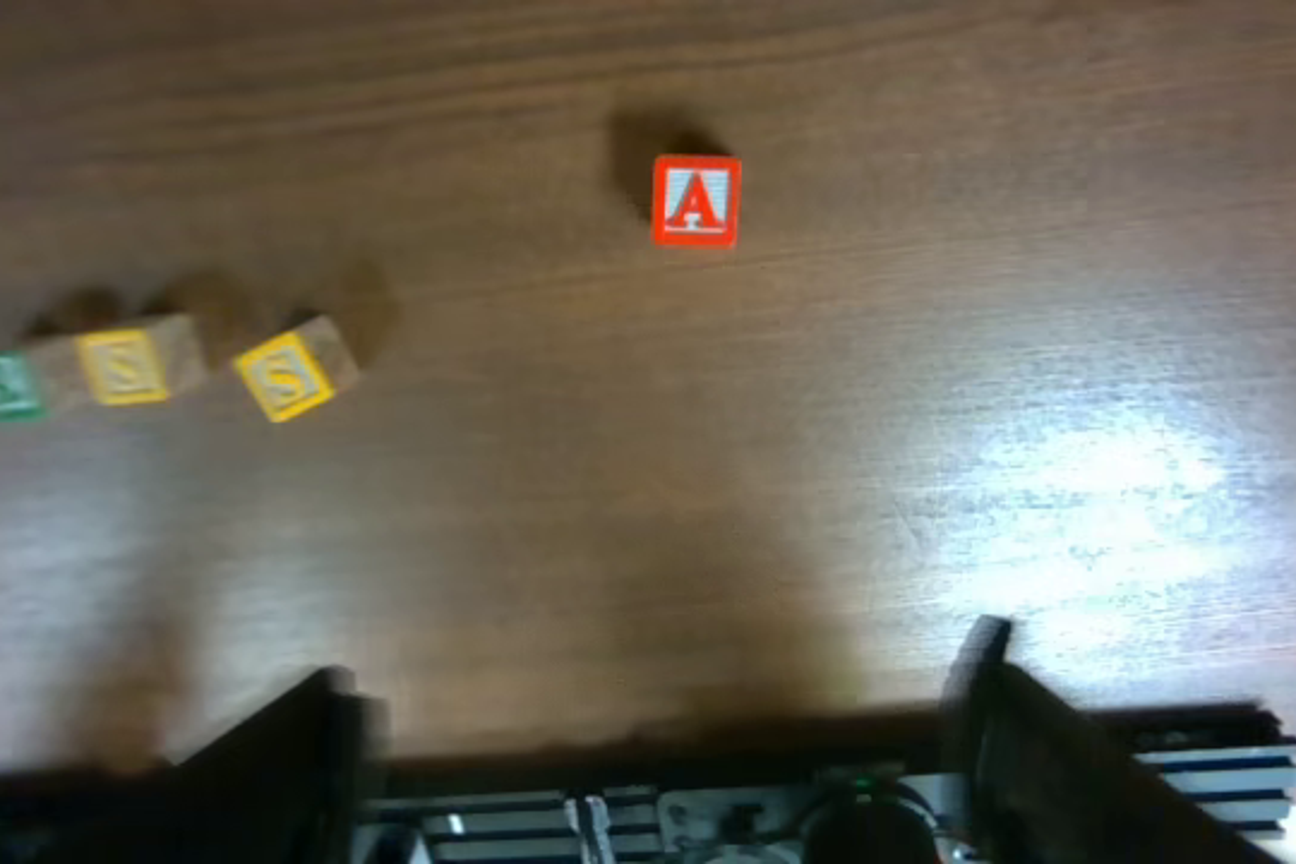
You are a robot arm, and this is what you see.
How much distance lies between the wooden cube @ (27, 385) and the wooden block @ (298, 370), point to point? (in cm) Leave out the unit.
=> 12.0
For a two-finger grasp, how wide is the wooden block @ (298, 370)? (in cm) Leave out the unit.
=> 4.2
